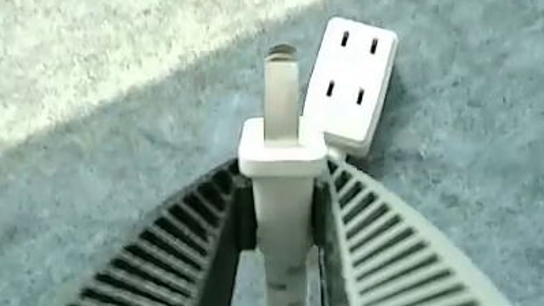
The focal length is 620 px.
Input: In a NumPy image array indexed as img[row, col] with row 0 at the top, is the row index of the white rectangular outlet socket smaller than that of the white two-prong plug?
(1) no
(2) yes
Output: 2
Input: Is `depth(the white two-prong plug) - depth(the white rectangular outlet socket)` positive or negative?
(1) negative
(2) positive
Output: 1
